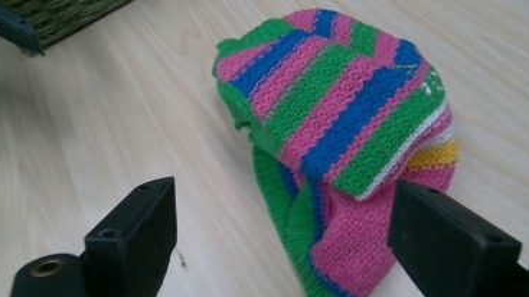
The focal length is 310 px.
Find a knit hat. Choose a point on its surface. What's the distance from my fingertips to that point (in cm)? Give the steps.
Where the fingertips would meet: at (276, 191), depth ≈ 11.2 cm
Knit hat: at (332, 90), depth ≈ 16.6 cm
Ahead = object depth − fingertip depth = 16.6 − 11.2 = 5.4 cm
Right of the fingertips ≈ 3.4 cm
Down from the fingertips ≈ -5.0 cm
Distance = √(ahead² + right² + down²) = √(5.4² + 3.4² + (-5.0)²) = 8.1 cm
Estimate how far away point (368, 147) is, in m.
0.153
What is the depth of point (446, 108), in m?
0.162
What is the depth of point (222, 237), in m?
0.205
